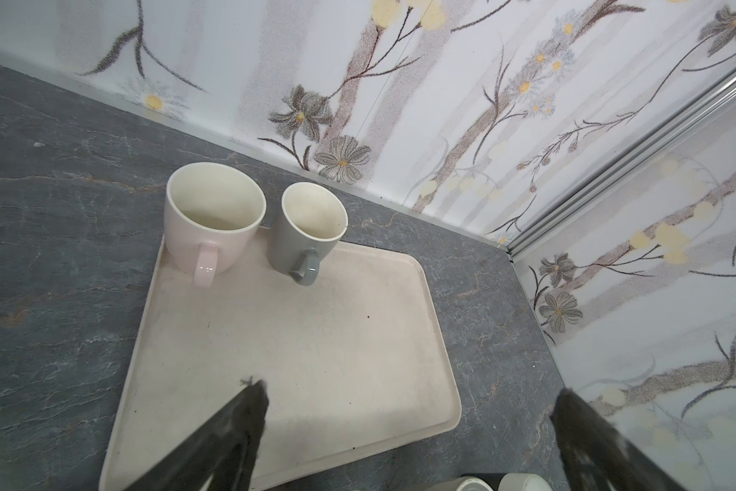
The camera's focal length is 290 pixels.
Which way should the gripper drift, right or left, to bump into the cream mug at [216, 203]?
left
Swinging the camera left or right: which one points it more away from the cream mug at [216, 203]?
right
